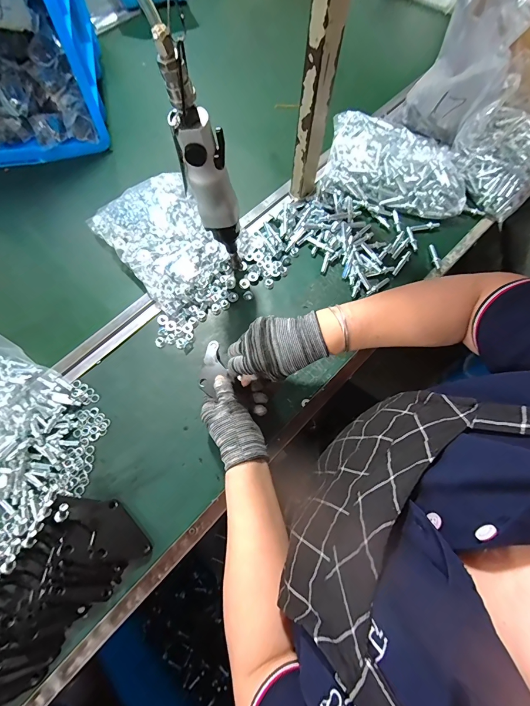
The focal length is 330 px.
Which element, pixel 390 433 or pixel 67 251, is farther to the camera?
pixel 67 251

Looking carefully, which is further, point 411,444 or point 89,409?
point 89,409

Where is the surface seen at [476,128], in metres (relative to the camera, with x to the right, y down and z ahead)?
(0.348, -0.370, 0.539)

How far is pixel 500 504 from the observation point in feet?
0.668

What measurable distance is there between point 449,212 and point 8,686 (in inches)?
35.01

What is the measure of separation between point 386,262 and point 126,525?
1.820ft

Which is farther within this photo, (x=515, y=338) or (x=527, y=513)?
(x=515, y=338)

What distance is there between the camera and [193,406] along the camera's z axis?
1.590 feet

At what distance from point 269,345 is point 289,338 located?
2.6 centimetres

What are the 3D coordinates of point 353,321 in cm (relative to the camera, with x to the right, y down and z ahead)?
(10.4, -3.7, 38.7)

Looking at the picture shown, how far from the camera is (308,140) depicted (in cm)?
49.0

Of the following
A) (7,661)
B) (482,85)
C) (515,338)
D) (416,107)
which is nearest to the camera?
(515,338)

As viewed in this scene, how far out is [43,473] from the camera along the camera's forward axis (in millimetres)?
437

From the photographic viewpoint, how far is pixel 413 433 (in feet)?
0.915

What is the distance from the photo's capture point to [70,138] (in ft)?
2.015

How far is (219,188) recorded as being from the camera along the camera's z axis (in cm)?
37.5

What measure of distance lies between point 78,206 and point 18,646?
64.9 cm

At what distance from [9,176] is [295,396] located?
67.8cm

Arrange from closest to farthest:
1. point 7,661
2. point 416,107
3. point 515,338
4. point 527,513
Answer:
point 527,513
point 515,338
point 7,661
point 416,107

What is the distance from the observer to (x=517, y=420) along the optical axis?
0.238 metres

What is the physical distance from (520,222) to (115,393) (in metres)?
1.069

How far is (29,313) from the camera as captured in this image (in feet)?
1.661

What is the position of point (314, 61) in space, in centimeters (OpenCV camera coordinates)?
(6.0, -35.4, 39.7)
